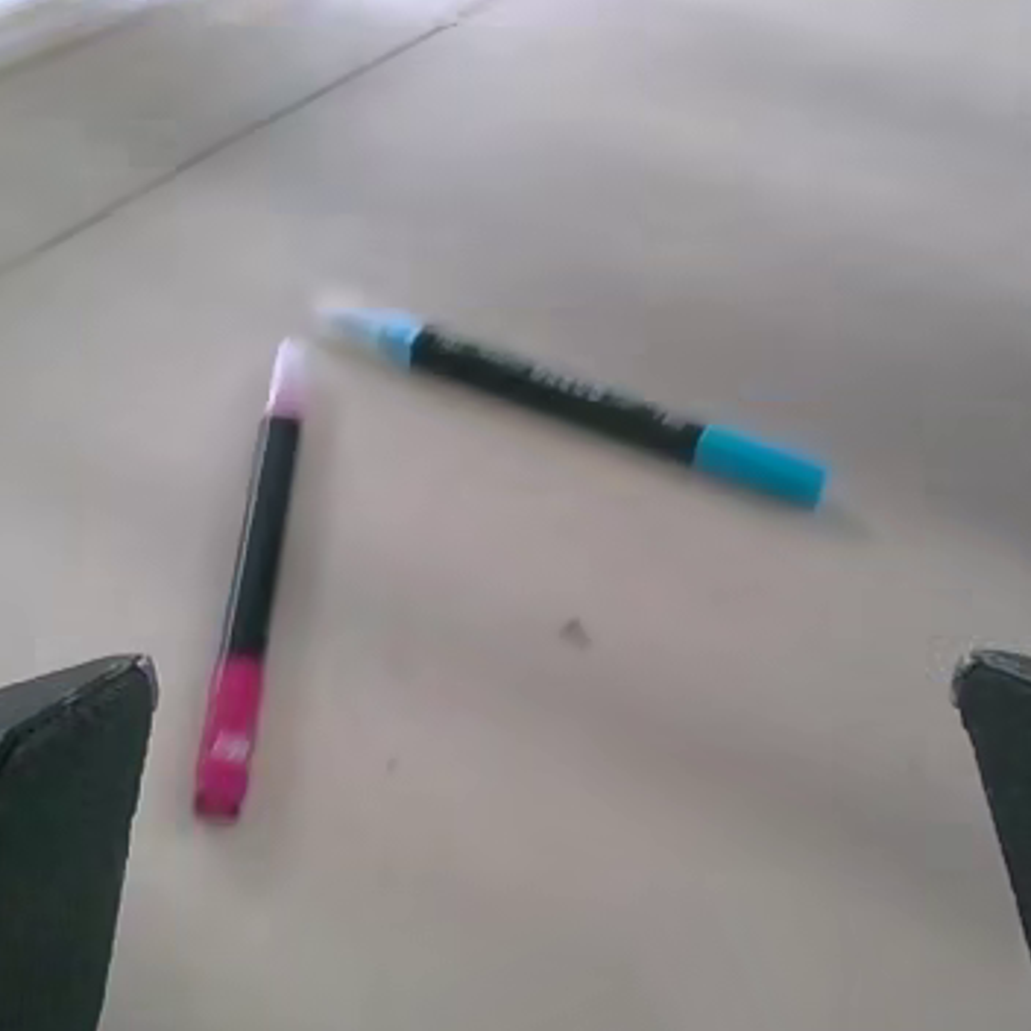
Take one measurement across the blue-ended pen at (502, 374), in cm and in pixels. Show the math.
Actual span ~ 13.1 cm
Edges: (323, 312), (824, 486)
Apparent span = sqrt((824 - 323)**2 + (486 - 312)**2) = 530 px
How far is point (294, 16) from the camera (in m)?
0.420
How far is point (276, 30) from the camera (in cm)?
41.2
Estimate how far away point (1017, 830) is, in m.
0.092
